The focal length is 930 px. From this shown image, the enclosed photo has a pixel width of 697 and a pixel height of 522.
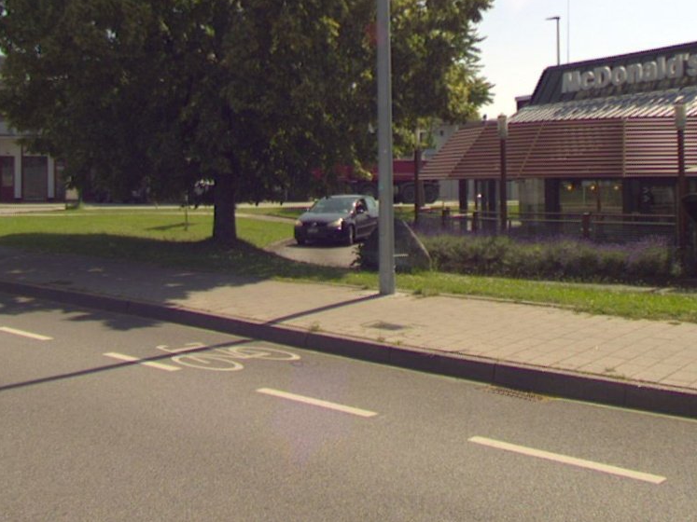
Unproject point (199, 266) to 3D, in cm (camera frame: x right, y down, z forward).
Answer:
(-220, 7, 1373)

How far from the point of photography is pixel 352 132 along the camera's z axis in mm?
16873

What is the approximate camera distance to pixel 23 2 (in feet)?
46.5

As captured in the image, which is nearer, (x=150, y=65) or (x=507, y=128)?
(x=150, y=65)

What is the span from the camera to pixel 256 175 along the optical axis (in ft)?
54.2

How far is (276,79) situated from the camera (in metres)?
13.6

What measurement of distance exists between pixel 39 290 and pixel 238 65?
4320 millimetres

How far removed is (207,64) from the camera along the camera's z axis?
49.4 ft

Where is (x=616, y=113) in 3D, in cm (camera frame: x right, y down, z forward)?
(737, -397, 2574)

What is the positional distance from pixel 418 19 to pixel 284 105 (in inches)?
97.2

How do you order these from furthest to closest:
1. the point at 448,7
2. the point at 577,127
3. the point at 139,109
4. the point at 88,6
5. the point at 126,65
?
the point at 577,127, the point at 139,109, the point at 126,65, the point at 448,7, the point at 88,6

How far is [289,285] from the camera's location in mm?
11555

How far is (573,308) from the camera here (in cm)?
942

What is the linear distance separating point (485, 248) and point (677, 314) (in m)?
10.8

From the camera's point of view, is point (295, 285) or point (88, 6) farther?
point (88, 6)

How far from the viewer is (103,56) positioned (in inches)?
623

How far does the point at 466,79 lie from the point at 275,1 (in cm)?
406

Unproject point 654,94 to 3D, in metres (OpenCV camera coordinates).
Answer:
(8.54, -4.53, 26.04)

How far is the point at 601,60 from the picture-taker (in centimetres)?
2903

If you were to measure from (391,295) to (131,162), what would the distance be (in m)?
8.41

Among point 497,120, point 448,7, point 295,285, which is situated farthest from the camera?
point 497,120

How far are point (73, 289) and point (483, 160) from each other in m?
14.2
